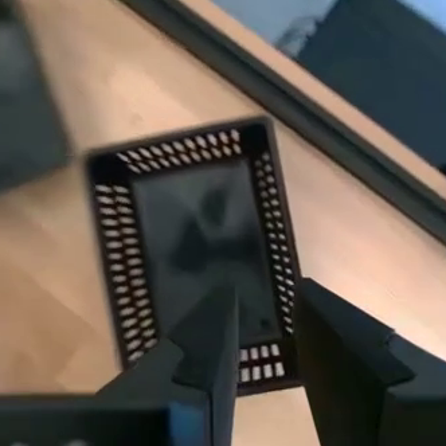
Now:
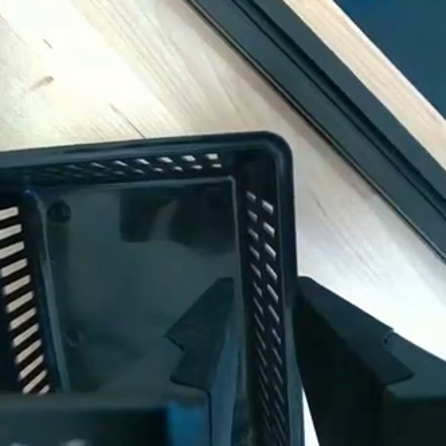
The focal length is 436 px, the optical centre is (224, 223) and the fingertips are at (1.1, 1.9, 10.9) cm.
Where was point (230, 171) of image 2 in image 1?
[243, 150]
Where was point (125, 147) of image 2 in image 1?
[179, 130]
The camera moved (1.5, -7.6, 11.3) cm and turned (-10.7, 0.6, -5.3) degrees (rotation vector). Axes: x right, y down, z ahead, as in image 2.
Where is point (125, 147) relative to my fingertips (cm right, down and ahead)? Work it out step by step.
In image 1: (179, 130)
Lens distortion: small
Without the rotation = (179, 130) rotated by (10.7, -0.6, 5.3) degrees = (185, 36)
Shift in y = 36 - 147 = -111 px
Pixels from centre = 36 - 223 = -187 px
Depth = (focal length * move down - pixels from centre * move ahead) / shift = (436 * (-7.6) - (-187) * 11.3) / (-111) = (-3313.6 - (-2113.1)) / (-111) = -1200.5 / (-111) = 10.8 cm
Right of the camera = (x - centre x) * depth / focal length = (125 - 224) * 10.8 / 436 = -2.5 cm
Down from the camera = (y - centre y) * depth / focal length = (147 - 223) * 10.8 / 436 = -1.9 cm
Offset = (right, down, depth) - fingertips = (-2.5, -1.9, 10.8) - (1.1, 1.9, 10.9) = (-3.6, -3.8, -0.1) cm
Between the fingers? no
